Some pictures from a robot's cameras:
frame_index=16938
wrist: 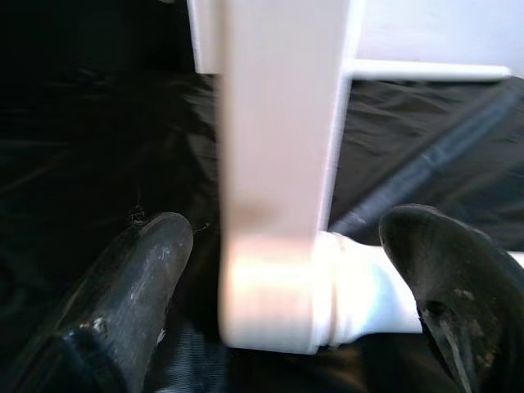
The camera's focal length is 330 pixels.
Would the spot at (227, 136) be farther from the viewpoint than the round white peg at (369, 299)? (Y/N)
N.

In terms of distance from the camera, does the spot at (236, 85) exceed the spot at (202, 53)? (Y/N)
N.

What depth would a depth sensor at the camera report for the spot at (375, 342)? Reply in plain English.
Approximately 13.7 centimetres.

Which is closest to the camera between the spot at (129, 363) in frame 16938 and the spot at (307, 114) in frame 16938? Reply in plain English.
The nearer one is the spot at (129, 363) in frame 16938.

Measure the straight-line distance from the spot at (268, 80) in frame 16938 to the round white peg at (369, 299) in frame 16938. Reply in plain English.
It comes to 9.1 centimetres.

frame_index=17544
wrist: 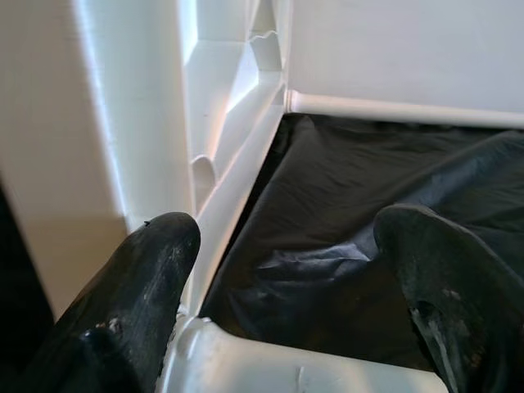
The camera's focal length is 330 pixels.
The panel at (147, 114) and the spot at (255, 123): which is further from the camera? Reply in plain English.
Farther: the spot at (255, 123)

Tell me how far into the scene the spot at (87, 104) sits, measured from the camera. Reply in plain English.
The camera is 8.0 centimetres from the spot at (87, 104).

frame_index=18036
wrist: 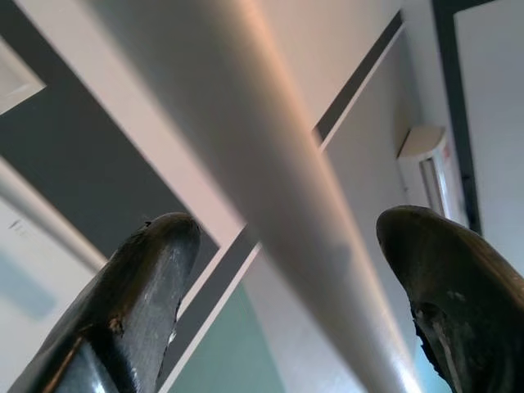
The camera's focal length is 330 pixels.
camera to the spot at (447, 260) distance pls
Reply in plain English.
I'd say 7.0 centimetres.

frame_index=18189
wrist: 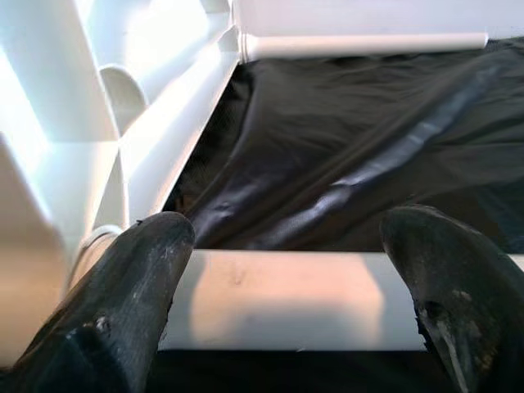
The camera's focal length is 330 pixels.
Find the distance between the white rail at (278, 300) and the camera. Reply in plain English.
About 10.1 centimetres.

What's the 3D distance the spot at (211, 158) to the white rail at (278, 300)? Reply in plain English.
roughly 17.9 centimetres

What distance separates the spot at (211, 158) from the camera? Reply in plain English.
Maybe 26.4 centimetres.

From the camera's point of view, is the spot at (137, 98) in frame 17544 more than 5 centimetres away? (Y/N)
Y.

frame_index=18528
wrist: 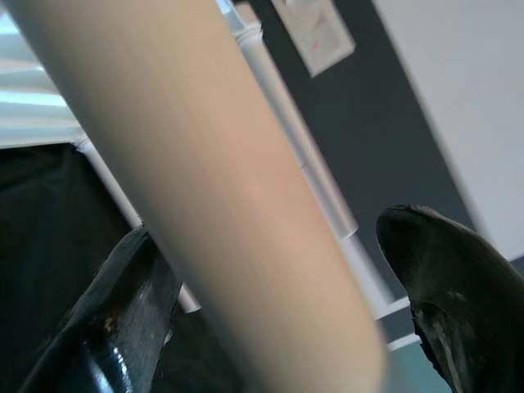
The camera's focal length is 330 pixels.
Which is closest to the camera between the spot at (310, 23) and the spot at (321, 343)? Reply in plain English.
The spot at (321, 343) is nearer.

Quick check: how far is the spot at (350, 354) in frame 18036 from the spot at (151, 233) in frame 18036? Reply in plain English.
Roughly 8.0 centimetres.

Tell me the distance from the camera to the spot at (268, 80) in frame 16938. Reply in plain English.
9.8 centimetres.

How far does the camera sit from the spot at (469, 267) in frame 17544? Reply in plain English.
Roughly 6.3 centimetres.

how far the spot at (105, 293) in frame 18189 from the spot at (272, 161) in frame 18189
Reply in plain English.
20.0 centimetres

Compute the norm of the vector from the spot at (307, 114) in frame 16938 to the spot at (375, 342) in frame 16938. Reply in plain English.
It comes to 9.9 centimetres.

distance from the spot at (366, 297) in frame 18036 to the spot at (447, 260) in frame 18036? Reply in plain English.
I'd say 3.6 centimetres.

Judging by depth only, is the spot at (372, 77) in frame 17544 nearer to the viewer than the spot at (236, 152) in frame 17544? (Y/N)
N.

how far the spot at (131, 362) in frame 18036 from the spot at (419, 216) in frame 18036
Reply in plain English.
It comes to 7.1 centimetres.

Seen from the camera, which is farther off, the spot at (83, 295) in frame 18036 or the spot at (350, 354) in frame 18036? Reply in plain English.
The spot at (350, 354) in frame 18036 is the farther one.

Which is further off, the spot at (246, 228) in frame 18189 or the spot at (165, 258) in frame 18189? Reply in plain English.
I think the spot at (246, 228) in frame 18189.

